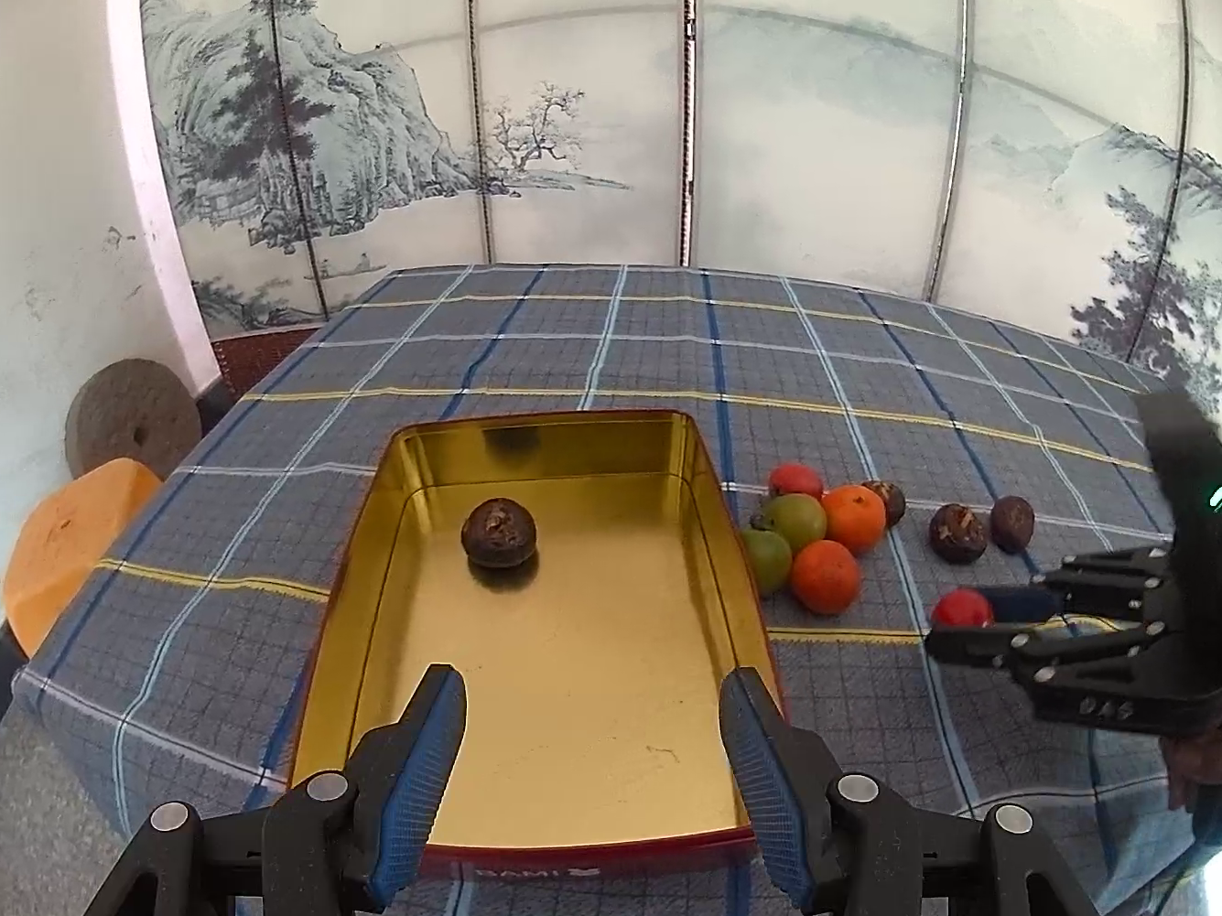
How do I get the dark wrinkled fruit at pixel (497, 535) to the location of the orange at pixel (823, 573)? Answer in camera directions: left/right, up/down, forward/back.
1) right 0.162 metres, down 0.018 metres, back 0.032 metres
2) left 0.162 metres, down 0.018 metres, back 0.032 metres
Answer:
1) right 0.162 metres, down 0.018 metres, back 0.032 metres
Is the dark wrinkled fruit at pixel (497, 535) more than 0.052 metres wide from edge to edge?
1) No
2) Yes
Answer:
1) No
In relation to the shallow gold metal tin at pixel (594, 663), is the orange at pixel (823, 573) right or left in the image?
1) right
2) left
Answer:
1) right
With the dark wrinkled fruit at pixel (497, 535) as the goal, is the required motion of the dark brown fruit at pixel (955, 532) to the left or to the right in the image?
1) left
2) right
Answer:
1) left
